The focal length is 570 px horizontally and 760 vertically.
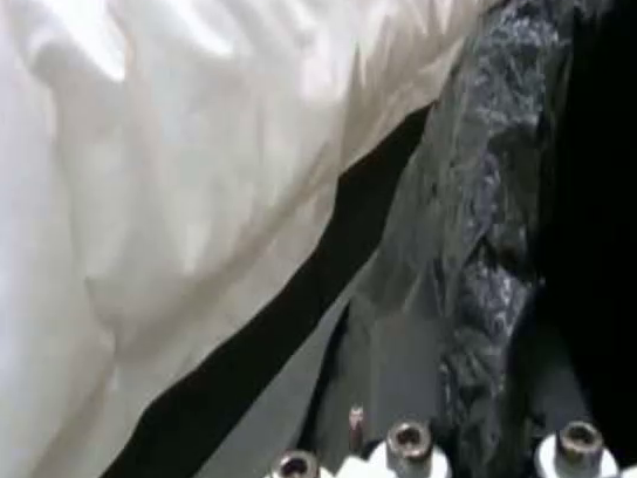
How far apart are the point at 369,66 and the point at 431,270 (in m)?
0.397

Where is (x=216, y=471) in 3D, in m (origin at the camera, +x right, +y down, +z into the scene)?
(-0.083, 0.144, 0.477)

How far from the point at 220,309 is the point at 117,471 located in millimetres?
104

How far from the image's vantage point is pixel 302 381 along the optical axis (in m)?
0.557

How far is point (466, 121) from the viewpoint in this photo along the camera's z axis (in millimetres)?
115

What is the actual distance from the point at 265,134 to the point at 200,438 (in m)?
0.194

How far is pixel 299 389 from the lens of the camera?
552 mm

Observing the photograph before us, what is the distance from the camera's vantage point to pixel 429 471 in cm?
8.9

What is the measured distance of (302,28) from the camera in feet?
1.371

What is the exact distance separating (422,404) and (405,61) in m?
0.506

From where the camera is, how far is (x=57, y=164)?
29.3 centimetres

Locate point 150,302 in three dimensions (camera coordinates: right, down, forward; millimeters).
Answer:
(-97, 29, 353)

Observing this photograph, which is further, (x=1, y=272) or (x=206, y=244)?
(x=206, y=244)

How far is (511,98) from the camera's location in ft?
0.375

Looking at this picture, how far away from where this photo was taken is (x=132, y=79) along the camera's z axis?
1.049ft

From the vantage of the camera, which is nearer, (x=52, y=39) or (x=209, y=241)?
(x=52, y=39)

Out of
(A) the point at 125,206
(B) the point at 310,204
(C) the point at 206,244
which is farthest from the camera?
(B) the point at 310,204

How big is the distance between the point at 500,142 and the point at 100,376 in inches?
11.26

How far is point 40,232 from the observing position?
11.36 inches

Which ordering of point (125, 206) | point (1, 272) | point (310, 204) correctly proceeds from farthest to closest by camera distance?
point (310, 204), point (125, 206), point (1, 272)

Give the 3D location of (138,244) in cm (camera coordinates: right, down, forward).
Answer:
(-9.8, 0.3, 33.7)

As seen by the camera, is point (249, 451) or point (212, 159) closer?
point (212, 159)

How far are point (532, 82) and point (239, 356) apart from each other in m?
0.403
